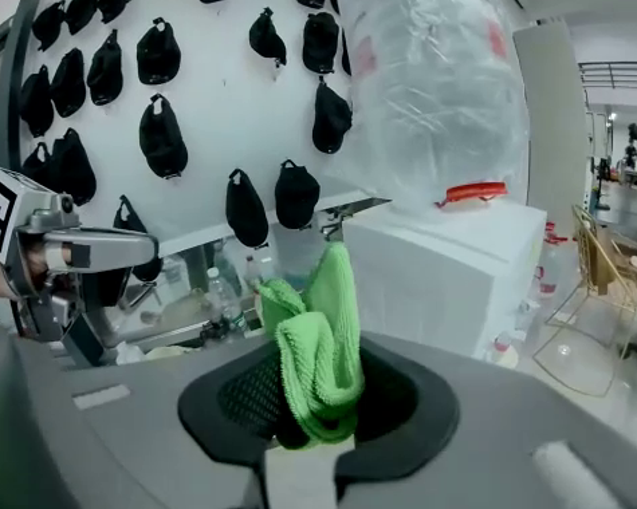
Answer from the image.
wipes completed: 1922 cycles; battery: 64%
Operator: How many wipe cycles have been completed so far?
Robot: 1922 wipe cycles have been completed.
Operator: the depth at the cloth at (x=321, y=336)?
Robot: 3.6 inches
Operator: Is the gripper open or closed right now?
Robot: Closed on something
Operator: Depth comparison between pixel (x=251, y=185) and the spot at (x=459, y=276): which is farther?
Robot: Pixel (x=251, y=185)
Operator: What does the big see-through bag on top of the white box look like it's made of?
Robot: It seems to be made of clear plastic.
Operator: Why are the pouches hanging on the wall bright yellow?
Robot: They aren't yellow; they're black.
